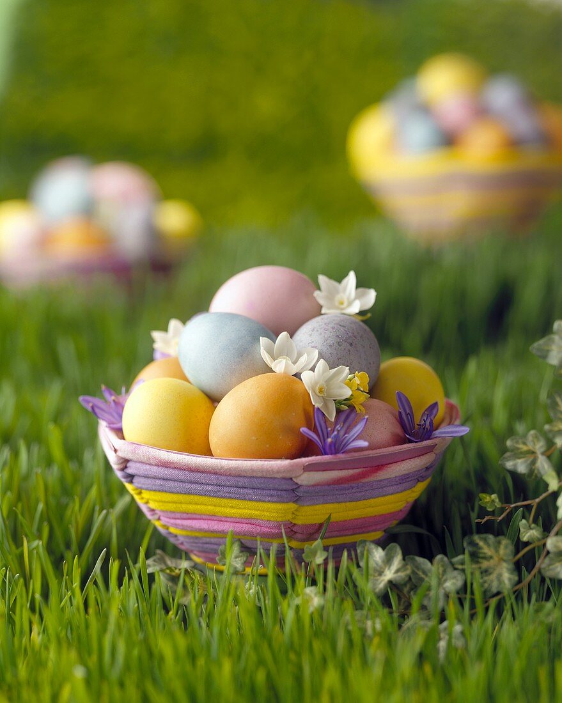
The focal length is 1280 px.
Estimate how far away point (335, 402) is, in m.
0.64
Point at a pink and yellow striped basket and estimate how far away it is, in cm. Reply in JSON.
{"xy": [273, 493], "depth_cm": 61.3}
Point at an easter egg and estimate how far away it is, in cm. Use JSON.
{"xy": [269, 298], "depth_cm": 69.5}
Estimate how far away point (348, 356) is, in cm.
65.2
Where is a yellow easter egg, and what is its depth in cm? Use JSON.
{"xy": [262, 419], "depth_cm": 61.9}
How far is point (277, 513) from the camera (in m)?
0.62
